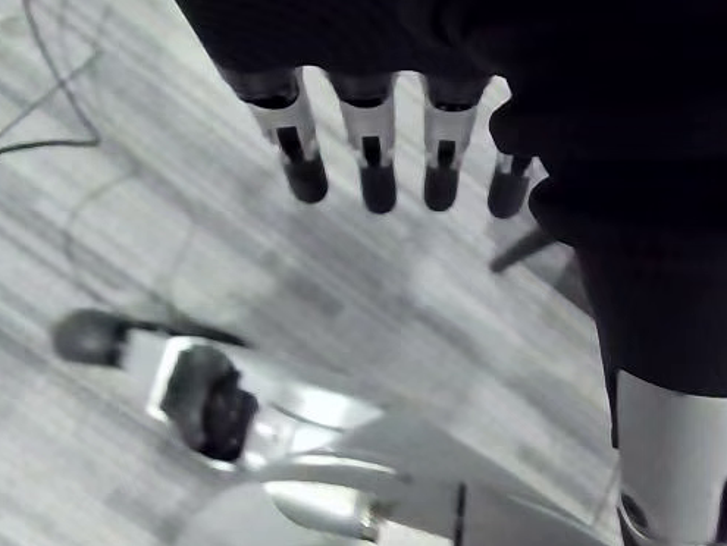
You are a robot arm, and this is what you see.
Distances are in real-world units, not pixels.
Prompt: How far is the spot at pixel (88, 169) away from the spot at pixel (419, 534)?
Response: around 24.6 inches

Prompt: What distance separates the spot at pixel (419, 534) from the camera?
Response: around 5.6 inches

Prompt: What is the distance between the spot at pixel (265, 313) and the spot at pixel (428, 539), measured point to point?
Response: around 19.3 inches

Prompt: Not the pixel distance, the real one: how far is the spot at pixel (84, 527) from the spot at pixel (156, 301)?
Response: around 10.4 inches

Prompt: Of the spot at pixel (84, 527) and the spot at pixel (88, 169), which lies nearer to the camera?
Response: the spot at pixel (84, 527)

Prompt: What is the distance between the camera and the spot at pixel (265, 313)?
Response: around 23.9 inches

